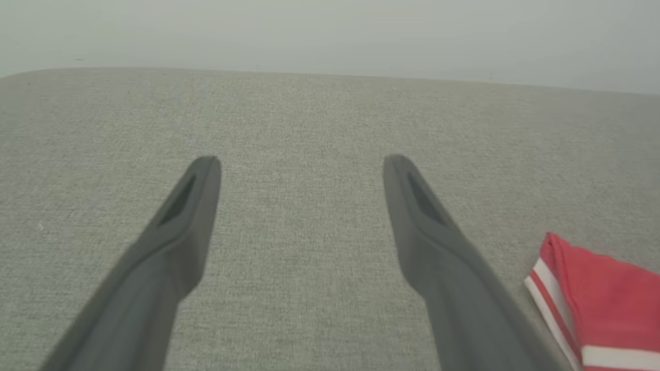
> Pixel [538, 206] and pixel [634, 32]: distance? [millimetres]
About 498 millimetres
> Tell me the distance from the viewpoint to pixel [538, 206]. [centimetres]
About 29.0 centimetres
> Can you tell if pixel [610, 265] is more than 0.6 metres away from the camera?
No
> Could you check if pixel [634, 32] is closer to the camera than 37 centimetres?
No
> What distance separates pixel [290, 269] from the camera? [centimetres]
About 23.9 centimetres
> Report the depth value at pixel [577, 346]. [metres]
About 0.210 metres
